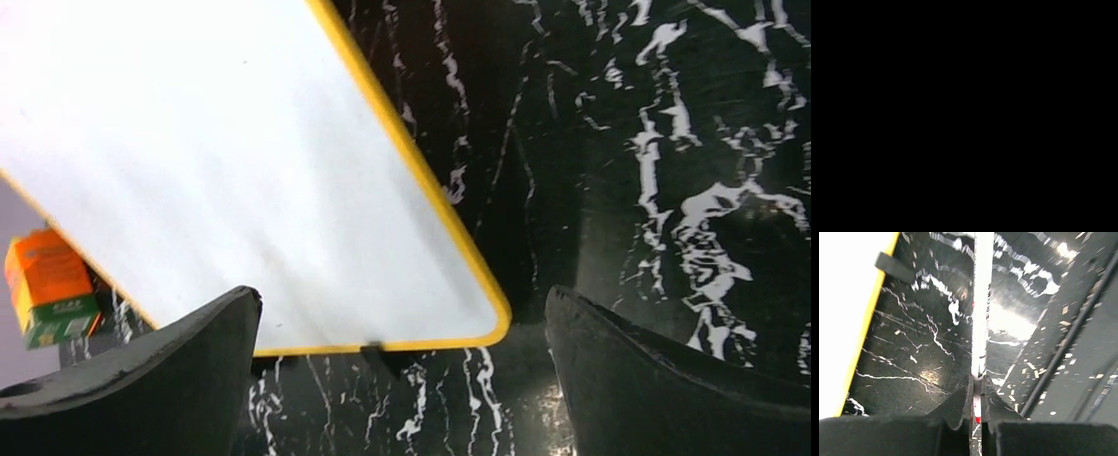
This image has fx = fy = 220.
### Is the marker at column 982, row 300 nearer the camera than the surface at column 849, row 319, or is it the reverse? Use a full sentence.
In this photo, of the marker at column 982, row 300 and the surface at column 849, row 319, the one closer to the camera is the marker at column 982, row 300.

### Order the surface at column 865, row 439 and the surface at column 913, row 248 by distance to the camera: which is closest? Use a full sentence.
In the comparison between the surface at column 865, row 439 and the surface at column 913, row 248, the closer to the camera is the surface at column 865, row 439.

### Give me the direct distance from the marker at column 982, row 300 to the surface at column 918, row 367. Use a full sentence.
The distance separating the marker at column 982, row 300 and the surface at column 918, row 367 is roughly 11.6cm.

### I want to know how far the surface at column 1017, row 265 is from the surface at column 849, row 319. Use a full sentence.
The straight-line distance between the surface at column 1017, row 265 and the surface at column 849, row 319 is 15.1cm.

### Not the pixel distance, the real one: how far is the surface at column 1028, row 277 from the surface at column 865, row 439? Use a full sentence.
A straight line from the surface at column 1028, row 277 to the surface at column 865, row 439 would be 20.0cm long.

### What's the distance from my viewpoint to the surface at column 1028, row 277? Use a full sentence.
Seen from the camera, the surface at column 1028, row 277 lies at a depth of 20.5cm.

